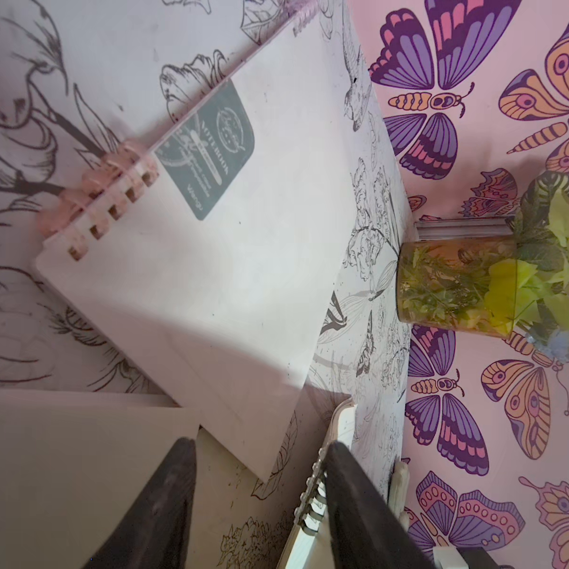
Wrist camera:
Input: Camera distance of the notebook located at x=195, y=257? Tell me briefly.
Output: 14.1cm, roughly.
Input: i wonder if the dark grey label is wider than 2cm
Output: yes
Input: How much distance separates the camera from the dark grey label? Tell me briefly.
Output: It's about 14.4cm away.
